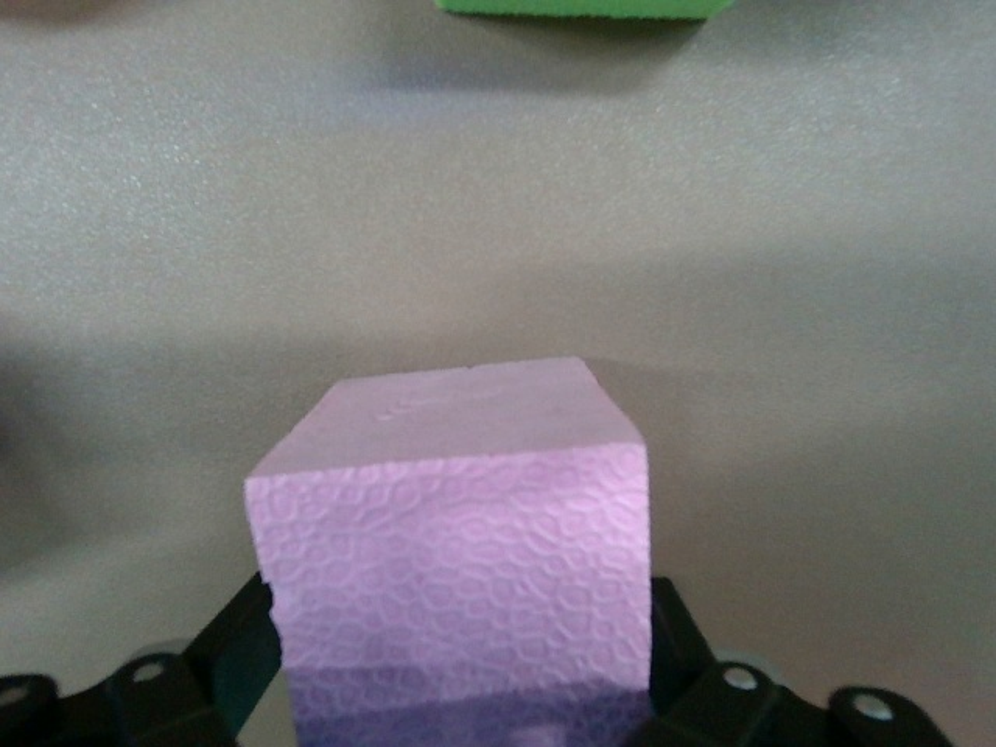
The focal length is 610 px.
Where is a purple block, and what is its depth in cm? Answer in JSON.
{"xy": [452, 528], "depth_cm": 9.0}
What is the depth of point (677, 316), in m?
0.146
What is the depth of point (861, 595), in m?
0.165
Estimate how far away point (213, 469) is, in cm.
15.1
